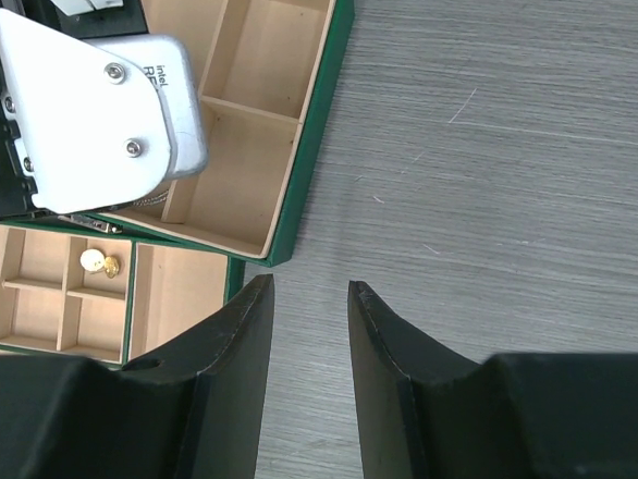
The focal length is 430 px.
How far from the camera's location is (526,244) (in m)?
0.273

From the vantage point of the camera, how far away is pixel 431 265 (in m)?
0.279

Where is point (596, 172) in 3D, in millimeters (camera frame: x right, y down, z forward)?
(175, -42, 267)

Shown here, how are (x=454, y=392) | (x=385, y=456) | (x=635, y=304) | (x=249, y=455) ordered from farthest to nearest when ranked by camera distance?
(x=635, y=304)
(x=249, y=455)
(x=385, y=456)
(x=454, y=392)

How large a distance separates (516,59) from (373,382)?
0.263 m

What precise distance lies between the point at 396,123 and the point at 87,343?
0.263m

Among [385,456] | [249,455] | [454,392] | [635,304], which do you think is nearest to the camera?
[454,392]

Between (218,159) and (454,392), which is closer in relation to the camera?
(454,392)

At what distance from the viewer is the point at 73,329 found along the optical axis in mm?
295

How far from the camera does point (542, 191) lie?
0.271 m

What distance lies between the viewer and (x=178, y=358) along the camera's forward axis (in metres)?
0.078

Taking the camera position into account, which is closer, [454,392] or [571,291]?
[454,392]

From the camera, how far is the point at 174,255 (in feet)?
0.961

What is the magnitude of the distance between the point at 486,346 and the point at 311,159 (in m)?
0.165

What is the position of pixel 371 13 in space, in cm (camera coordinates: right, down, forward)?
(3.5, -14.9, 28.0)

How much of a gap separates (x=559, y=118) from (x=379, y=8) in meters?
0.136

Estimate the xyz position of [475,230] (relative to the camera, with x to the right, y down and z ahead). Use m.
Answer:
(0.101, -0.006, 0.276)

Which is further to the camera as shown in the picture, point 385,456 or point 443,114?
point 443,114

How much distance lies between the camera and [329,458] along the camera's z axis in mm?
289

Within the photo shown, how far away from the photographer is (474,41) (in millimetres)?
273

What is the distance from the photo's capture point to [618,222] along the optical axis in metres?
0.266

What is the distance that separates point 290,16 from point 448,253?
0.616 feet

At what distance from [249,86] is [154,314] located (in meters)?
0.169
